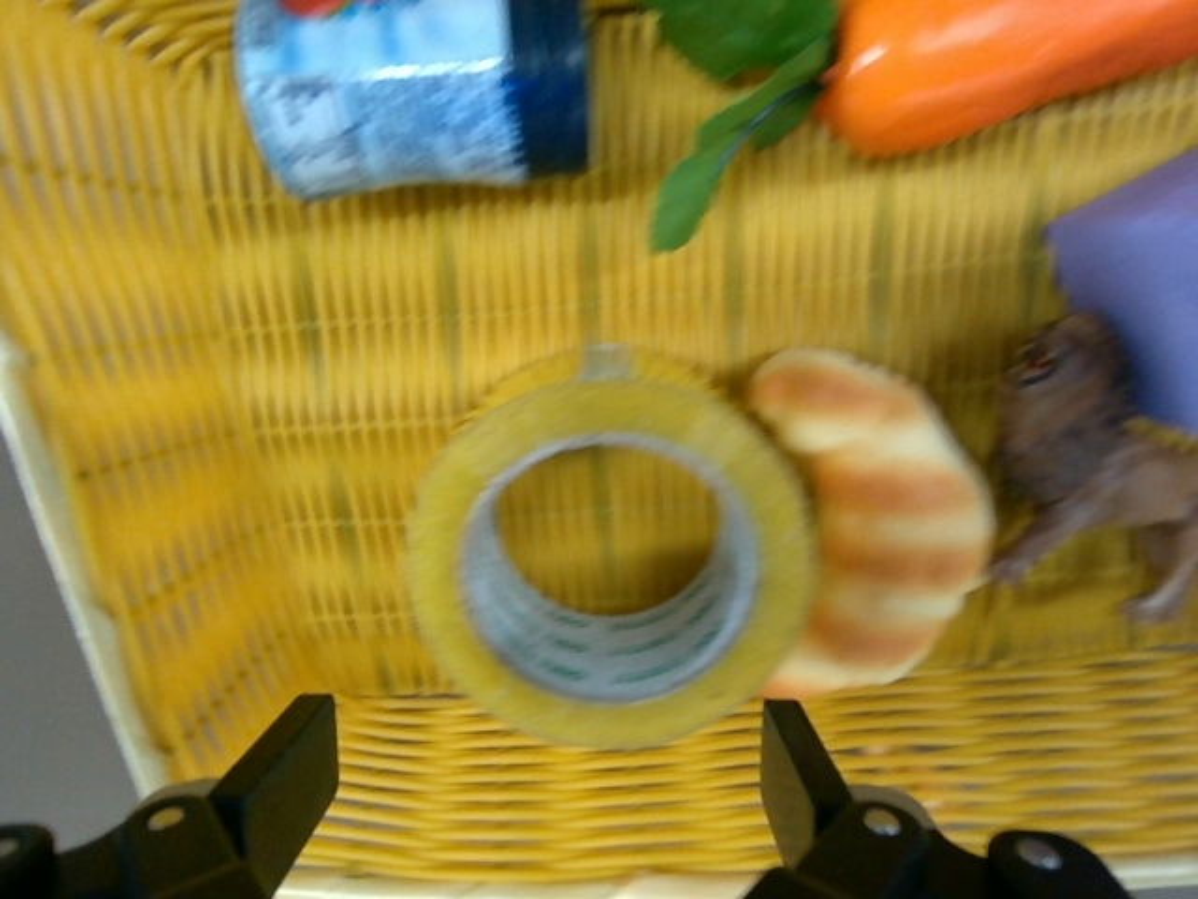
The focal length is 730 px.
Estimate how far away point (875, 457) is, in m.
0.20
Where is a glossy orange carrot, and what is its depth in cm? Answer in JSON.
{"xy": [991, 60], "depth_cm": 16.8}
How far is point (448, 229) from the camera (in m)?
0.22
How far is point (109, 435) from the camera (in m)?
0.20
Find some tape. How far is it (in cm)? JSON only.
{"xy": [611, 545], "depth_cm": 24.8}
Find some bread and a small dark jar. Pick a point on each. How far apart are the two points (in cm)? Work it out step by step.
Bread: at (880, 525), depth ≈ 20.6 cm
Small dark jar: at (412, 90), depth ≈ 16.7 cm
Offset in the image plane ≈ 16.1 cm
Depth offset = 20.6 - 16.7 = 3.9 cm
Distance = √(offset in the image plane² + depth offset²) = √(16.1² + 3.9²) = 16.6 cm
